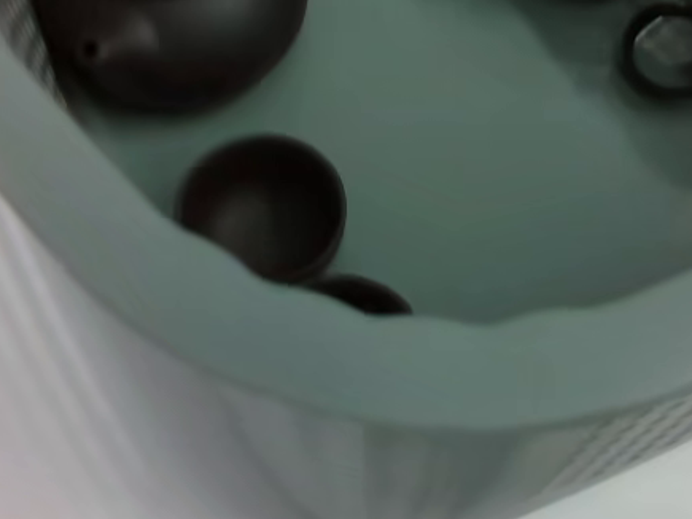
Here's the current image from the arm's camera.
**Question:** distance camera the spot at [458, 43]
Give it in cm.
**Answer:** It's roughly 32.4 centimeters from the lens.

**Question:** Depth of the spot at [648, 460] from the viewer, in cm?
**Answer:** The depth is 26.6 centimeters.

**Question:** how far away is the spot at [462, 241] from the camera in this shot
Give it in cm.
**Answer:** It's roughly 29.4 centimeters from the lens.

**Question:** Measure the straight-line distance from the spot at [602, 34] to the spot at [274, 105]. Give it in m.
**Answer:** It comes to 0.113 meters.

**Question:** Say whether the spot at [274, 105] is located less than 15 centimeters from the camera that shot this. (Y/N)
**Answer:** N

